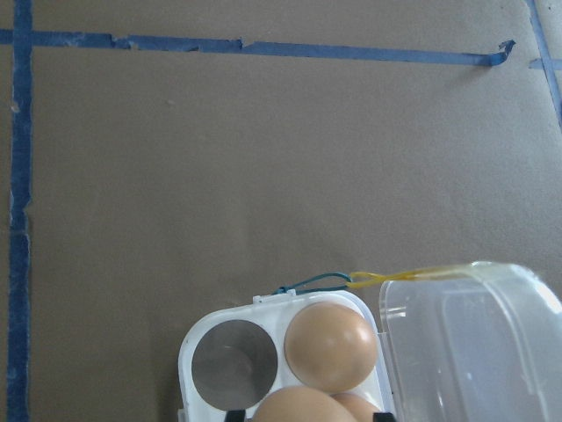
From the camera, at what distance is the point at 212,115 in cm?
25.7

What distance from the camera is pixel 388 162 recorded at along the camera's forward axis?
0.931 feet

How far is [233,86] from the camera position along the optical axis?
0.265m

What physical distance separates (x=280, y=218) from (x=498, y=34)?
0.253 meters

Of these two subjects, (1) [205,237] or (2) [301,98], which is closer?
(1) [205,237]

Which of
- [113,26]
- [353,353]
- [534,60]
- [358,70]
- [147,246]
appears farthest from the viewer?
[534,60]

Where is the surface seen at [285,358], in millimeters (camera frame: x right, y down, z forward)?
(2, 72, 202)

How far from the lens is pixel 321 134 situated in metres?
0.275

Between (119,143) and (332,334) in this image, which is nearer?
(332,334)

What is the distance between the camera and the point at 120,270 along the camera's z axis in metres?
0.223

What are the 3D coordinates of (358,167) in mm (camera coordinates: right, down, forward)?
(52, -31, 276)

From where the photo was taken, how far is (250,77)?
0.270 metres

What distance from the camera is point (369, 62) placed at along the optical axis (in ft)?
0.979

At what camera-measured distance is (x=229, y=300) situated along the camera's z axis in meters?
0.234

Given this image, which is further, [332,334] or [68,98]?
[68,98]

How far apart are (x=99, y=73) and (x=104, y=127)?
3.4cm

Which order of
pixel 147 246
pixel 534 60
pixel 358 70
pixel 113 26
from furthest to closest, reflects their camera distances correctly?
1. pixel 534 60
2. pixel 358 70
3. pixel 113 26
4. pixel 147 246

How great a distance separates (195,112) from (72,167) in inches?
3.05

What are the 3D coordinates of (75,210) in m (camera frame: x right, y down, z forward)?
(-0.112, -0.002, 0.223)

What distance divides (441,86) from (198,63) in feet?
0.597

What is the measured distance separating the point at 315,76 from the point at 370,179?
81 mm

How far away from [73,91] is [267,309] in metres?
0.167

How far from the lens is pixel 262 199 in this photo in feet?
0.831
